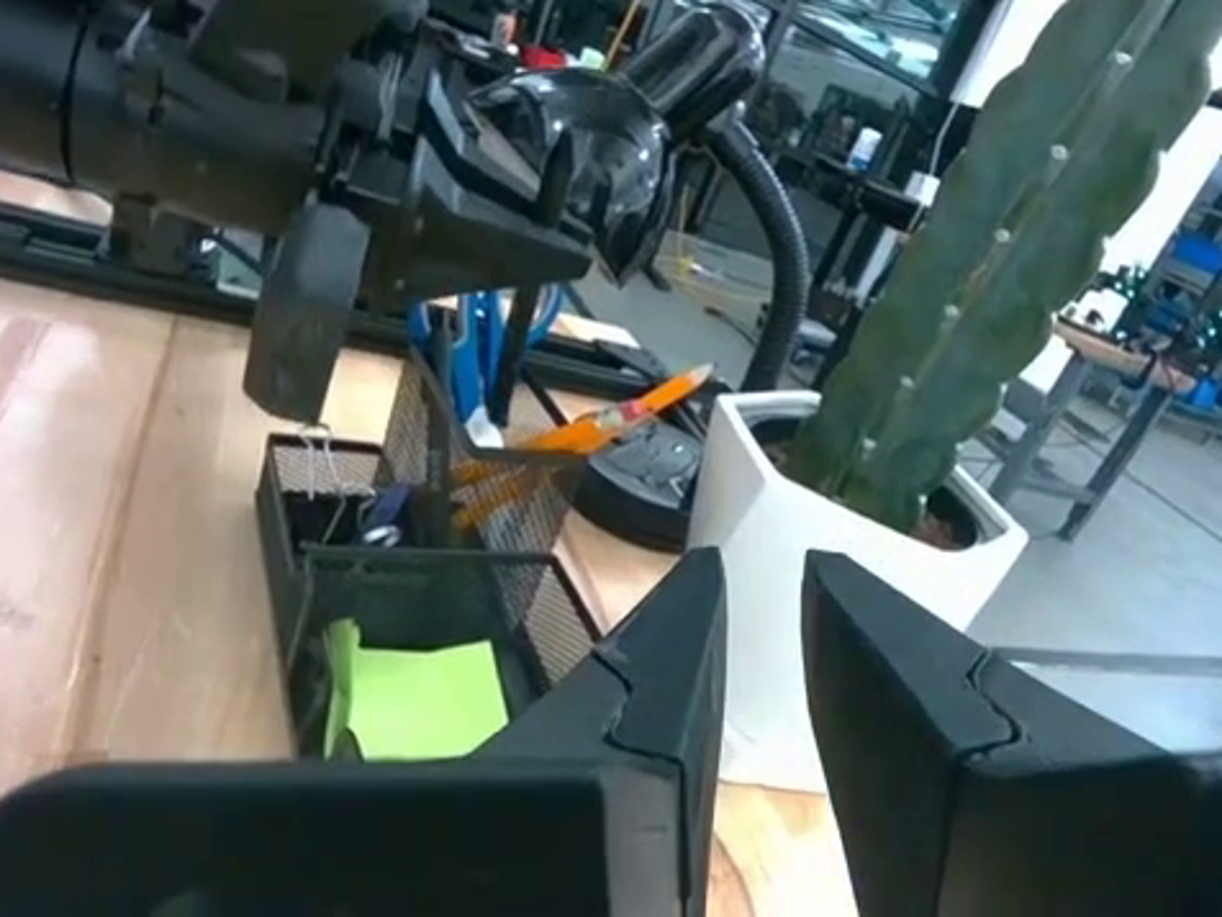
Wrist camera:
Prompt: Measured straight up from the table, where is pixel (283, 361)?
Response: about 5.8in

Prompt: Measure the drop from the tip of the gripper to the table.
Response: about 7.8in

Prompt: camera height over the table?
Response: about 9.9in

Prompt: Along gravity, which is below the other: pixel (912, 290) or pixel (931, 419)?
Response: pixel (931, 419)

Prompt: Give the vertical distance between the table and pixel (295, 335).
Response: about 6.2in

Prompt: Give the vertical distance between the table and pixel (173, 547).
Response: about 0.0in

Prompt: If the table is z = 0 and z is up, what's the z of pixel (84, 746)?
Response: about 0.0in

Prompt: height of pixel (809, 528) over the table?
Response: about 4.9in

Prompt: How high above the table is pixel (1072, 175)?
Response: about 10.7in

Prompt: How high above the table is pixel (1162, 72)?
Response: about 12.3in

